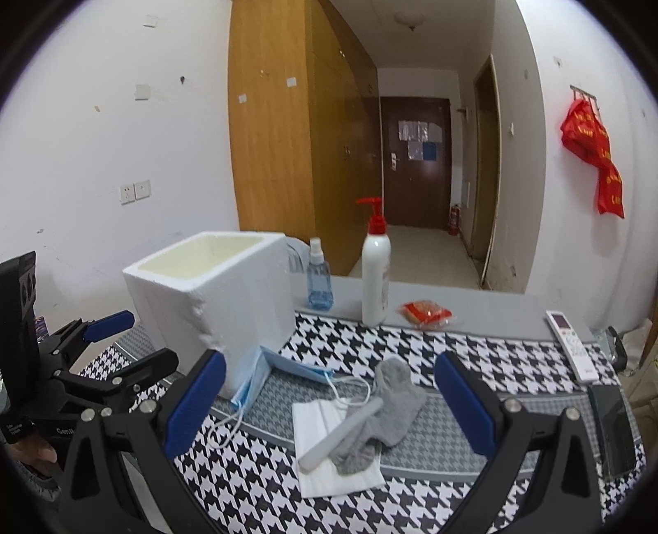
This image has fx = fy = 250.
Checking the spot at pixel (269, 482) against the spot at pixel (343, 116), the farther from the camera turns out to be the spot at pixel (343, 116).
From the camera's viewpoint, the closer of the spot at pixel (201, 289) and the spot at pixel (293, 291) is the spot at pixel (201, 289).
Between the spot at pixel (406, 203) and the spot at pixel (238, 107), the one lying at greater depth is the spot at pixel (406, 203).
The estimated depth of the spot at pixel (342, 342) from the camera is 373 millimeters.
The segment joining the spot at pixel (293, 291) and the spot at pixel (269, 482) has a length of 384 millimeters.
